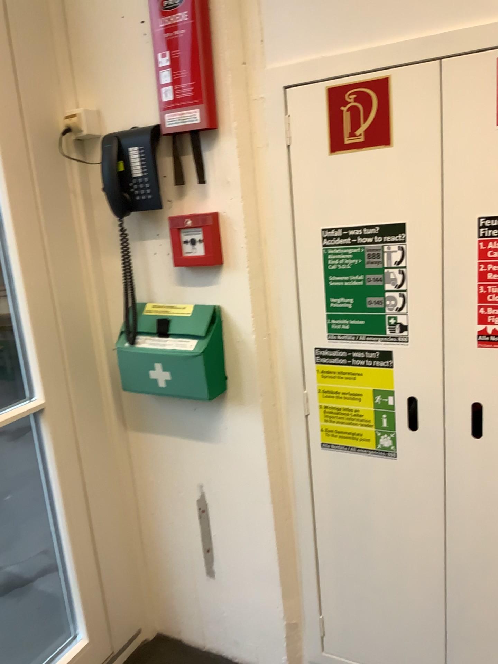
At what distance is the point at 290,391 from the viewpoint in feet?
4.90

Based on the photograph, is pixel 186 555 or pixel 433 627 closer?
pixel 433 627

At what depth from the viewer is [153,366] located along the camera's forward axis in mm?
1489

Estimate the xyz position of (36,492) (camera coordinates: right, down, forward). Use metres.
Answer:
(-0.84, 0.66, 2.19)

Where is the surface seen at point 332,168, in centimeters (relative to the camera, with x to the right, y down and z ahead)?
(20, -36, 129)

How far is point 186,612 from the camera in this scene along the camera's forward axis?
183cm

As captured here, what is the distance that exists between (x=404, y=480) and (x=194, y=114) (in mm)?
1046

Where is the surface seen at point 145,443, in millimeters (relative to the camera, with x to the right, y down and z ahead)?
(-317, 367, 1711)

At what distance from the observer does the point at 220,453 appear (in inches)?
62.5

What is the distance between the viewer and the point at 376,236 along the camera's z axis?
1282 mm

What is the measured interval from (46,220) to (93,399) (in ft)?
1.78

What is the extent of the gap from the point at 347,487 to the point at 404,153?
0.85 m

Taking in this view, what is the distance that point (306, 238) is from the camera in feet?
4.48

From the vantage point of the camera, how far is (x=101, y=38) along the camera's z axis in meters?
1.49

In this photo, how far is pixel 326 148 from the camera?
1284 mm

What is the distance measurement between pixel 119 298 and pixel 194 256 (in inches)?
12.6

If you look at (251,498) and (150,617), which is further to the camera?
(150,617)

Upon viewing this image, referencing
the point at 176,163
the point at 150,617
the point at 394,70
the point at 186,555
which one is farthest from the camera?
the point at 150,617

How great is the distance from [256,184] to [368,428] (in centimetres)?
67

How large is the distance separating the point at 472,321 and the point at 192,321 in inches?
27.2

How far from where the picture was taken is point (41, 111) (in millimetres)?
1465

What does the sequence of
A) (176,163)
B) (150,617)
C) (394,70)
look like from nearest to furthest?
1. (394,70)
2. (176,163)
3. (150,617)

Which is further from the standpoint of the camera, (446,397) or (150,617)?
(150,617)
